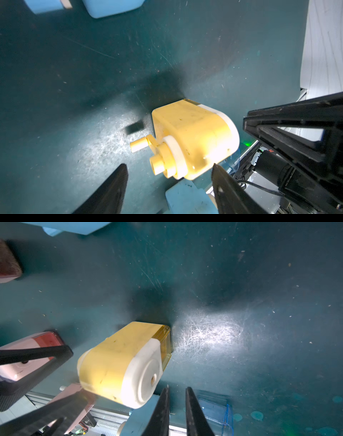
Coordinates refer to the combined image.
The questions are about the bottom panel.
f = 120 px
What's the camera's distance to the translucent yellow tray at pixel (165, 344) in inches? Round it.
6 inches or so.

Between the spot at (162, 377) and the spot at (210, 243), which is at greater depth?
The spot at (162, 377) is more distant.

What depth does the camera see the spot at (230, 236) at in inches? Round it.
Estimated at 4 inches.

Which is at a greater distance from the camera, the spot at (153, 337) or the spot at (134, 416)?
I think the spot at (134, 416).

